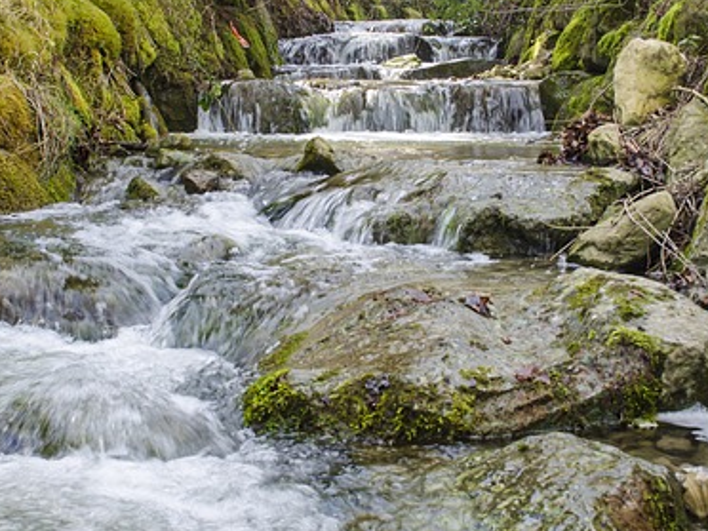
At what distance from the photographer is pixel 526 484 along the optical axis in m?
2.51

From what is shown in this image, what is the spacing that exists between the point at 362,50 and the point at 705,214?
12.4 metres

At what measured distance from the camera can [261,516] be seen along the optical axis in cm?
259

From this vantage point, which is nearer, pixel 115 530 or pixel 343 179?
pixel 115 530

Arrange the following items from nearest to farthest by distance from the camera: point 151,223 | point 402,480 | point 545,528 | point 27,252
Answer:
point 545,528
point 402,480
point 27,252
point 151,223

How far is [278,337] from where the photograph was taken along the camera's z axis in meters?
4.09

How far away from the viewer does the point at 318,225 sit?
6.38 meters

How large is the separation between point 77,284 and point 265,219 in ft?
7.25

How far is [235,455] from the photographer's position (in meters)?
3.05

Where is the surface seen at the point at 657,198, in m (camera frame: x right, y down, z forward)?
(1.96, -0.43, 5.01)

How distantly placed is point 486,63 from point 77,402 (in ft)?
40.0

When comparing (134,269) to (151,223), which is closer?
(134,269)

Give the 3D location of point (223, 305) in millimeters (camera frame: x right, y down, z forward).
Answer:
(-768, 233, 4510)

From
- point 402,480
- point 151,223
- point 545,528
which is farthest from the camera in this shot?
point 151,223

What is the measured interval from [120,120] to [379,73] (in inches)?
240

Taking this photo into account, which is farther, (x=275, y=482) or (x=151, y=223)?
(x=151, y=223)

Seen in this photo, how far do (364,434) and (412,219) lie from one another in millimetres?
3187

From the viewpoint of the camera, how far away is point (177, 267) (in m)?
5.23

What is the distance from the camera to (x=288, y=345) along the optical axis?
3880 mm

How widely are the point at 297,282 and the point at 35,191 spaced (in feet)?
9.58

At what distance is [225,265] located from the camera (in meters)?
5.29

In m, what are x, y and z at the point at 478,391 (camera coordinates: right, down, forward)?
(0.51, 0.51, 3.16)

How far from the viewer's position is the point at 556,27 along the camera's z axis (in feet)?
41.2
